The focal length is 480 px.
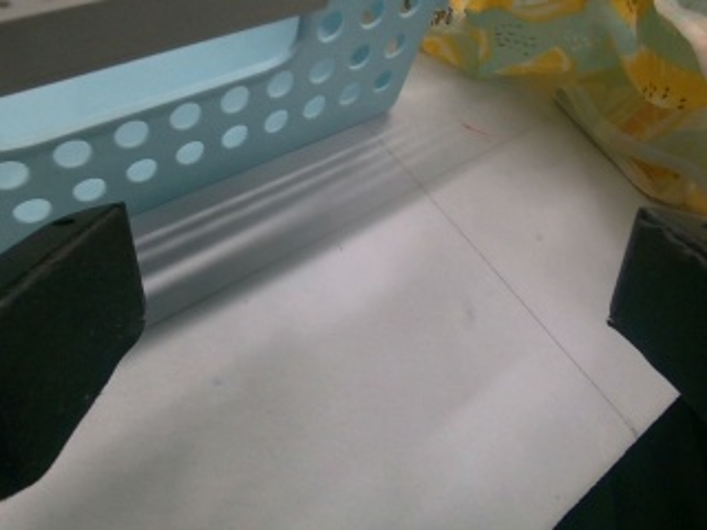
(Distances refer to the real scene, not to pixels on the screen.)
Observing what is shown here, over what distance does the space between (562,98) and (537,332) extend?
4.74 inches

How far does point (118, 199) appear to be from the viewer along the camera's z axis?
0.455 ft

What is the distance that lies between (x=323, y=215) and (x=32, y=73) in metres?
0.10

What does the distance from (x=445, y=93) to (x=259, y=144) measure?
0.09m

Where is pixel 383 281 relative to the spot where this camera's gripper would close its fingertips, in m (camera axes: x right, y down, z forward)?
(0.007, 0.010, 0.053)

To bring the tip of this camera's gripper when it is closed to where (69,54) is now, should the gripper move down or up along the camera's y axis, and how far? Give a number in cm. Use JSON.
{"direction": "up", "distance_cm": 3.3}

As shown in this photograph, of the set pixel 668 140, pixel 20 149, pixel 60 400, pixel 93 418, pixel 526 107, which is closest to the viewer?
pixel 60 400

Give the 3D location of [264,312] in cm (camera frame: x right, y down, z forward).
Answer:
(-2.8, 1.5, 14.8)

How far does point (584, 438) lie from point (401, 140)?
0.407ft

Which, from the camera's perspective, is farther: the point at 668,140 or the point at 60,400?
the point at 668,140

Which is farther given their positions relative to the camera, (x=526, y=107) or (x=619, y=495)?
(x=526, y=107)

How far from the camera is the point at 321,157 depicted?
0.18 meters

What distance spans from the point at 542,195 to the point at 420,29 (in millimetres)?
80

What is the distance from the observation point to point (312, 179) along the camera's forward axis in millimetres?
175

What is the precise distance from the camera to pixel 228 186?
167mm

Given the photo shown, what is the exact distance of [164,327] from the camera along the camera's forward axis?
0.459 ft

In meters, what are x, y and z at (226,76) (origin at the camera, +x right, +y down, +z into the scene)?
(-0.034, -0.050, 0.125)

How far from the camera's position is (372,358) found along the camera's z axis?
0.15 m

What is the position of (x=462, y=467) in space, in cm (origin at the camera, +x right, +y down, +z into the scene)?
(3.1, 5.7, 13.6)

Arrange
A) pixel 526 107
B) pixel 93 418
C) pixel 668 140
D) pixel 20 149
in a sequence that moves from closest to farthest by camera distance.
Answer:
pixel 20 149
pixel 93 418
pixel 668 140
pixel 526 107

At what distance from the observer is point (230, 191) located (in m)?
0.17

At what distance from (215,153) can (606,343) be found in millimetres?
144

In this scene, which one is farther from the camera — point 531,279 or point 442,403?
point 531,279

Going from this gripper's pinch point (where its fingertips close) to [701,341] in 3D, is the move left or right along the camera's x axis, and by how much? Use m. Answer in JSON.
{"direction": "right", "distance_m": 0.048}

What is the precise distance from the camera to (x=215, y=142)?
143mm

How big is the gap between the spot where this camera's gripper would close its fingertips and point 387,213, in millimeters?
69

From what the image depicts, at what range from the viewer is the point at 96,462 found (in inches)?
4.75
